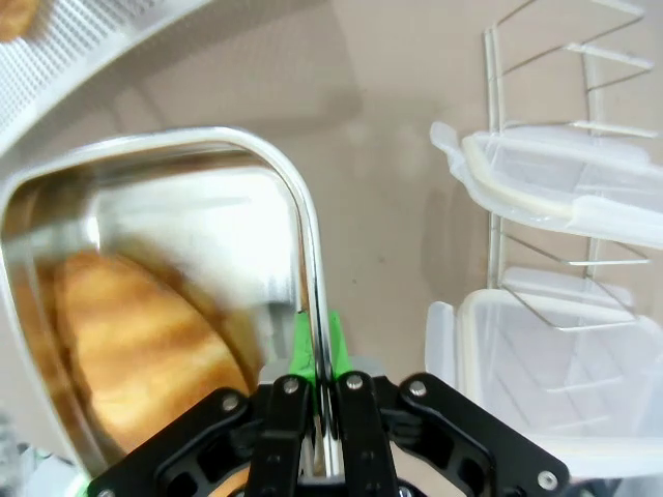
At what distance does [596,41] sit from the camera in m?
0.224

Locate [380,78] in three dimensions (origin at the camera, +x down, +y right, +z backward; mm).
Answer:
(-128, 33, -251)

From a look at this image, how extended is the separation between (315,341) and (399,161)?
0.587ft

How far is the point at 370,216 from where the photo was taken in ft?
0.899

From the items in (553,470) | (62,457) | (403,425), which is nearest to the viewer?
(553,470)

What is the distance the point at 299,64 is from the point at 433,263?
0.180 m

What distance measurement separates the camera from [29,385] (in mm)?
352

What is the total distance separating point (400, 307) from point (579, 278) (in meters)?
0.157

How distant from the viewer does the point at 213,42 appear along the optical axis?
0.831ft

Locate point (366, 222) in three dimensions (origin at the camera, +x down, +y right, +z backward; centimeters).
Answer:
(-2.4, 2.2, -27.5)

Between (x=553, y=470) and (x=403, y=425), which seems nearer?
(x=553, y=470)

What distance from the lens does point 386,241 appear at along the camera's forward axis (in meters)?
0.277

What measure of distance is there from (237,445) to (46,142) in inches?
14.23

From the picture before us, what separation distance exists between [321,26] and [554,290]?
0.272 meters

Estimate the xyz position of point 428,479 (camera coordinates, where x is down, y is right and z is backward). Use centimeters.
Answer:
(22.3, 9.2, -31.9)

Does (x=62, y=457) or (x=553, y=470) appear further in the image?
(x=62, y=457)

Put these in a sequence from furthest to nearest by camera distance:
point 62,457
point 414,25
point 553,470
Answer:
point 62,457 → point 414,25 → point 553,470

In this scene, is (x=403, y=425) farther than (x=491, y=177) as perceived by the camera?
No

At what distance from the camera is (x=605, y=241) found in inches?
10.26

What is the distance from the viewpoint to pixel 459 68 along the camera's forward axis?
244mm

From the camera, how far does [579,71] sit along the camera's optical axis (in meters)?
0.232

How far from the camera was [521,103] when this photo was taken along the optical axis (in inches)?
9.63

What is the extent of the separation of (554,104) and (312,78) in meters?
0.188
